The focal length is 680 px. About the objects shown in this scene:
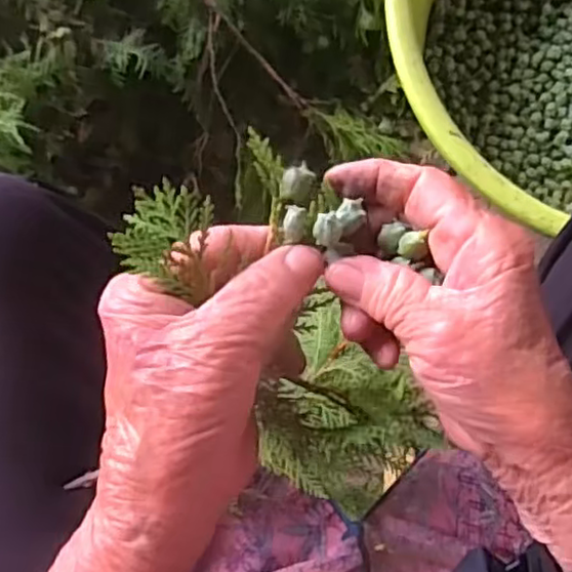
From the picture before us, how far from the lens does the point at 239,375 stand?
24.3cm

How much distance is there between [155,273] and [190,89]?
45.9cm

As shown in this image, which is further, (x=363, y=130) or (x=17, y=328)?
(x=363, y=130)

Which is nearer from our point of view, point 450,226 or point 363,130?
point 450,226

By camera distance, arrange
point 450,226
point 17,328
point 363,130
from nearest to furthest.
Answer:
point 450,226
point 17,328
point 363,130

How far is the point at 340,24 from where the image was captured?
0.689 meters

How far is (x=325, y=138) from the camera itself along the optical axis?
2.304ft

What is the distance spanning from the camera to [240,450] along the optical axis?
258 millimetres

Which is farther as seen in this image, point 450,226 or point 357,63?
point 357,63

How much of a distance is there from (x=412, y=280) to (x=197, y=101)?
1.563 ft

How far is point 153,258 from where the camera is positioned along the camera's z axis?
0.250m

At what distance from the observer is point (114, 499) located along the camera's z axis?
24.1 cm

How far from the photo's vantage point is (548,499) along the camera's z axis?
0.771 feet

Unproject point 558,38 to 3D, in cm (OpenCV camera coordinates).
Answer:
(28.3, -25.7, 66.8)

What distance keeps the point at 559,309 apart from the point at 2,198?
12.29 inches

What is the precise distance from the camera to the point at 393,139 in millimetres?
724

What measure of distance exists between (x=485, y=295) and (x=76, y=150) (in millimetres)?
547

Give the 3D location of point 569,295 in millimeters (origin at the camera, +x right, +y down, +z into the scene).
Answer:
(166, 5, 380)

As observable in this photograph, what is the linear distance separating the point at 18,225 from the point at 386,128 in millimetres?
444

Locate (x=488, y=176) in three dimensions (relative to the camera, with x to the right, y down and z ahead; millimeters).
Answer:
(170, -92, 549)

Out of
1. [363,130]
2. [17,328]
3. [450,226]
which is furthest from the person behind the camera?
[363,130]

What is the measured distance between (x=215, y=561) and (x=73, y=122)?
0.438 m

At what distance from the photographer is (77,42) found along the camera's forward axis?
0.639 metres
